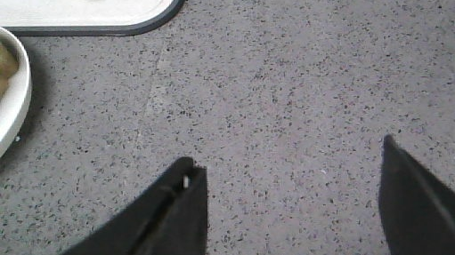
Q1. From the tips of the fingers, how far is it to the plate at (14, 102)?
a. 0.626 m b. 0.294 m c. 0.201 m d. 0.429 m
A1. b

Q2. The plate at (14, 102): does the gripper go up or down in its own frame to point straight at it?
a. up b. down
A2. b

